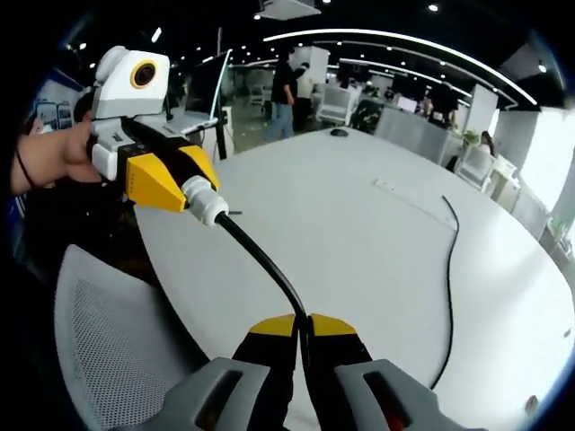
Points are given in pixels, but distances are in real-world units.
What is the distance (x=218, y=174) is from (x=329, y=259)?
1.354 feet

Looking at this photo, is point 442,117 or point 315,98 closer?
point 442,117

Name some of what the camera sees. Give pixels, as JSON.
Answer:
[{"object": "cable gland", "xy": [204, 201]}]

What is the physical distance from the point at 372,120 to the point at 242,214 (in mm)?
2710

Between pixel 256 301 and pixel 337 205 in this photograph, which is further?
pixel 337 205

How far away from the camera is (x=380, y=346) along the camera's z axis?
207mm

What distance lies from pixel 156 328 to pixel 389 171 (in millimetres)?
787

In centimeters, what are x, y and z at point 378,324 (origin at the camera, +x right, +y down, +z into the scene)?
(12.1, 15.0, 23.3)

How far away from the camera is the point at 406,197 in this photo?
19.54 inches

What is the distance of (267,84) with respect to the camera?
4.072 meters

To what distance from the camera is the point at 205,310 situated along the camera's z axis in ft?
0.777

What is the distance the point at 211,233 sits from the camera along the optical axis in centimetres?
35.3

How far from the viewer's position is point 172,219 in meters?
0.373

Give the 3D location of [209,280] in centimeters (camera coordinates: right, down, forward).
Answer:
(-14.0, 9.3, 27.5)

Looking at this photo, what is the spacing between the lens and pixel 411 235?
37.8 cm

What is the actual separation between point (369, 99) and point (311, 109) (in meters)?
1.240

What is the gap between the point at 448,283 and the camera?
278mm
